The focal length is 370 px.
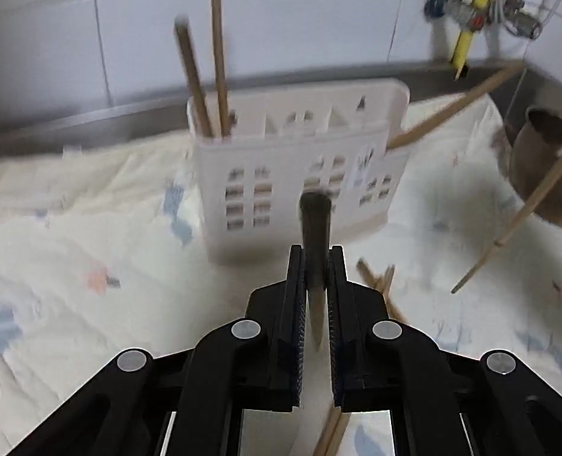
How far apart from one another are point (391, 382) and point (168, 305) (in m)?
0.27

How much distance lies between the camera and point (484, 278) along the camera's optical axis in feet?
1.13

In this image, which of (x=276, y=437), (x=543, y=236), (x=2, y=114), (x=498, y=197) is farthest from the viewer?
(x=498, y=197)

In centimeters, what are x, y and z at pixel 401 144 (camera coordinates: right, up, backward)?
(10.5, 7.2, -30.5)

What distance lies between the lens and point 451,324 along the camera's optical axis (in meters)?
0.31

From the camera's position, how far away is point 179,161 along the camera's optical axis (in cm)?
35.5

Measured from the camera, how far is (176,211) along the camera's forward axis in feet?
1.23

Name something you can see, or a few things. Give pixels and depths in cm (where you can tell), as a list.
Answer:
- brown wooden chopstick (313, 231)
- cream plastic holder (295, 166): 27.1 cm

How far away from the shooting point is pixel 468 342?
0.30 metres

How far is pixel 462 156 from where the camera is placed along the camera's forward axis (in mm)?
481

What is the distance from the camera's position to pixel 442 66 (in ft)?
1.42

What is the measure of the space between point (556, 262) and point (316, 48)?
383mm

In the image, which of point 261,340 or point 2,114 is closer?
point 261,340

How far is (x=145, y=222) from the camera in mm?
364

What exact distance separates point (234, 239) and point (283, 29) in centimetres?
21.6

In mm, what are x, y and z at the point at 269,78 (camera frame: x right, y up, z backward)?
(-14, 158, -369)

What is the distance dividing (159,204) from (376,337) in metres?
0.33

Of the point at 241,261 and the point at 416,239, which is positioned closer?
the point at 241,261
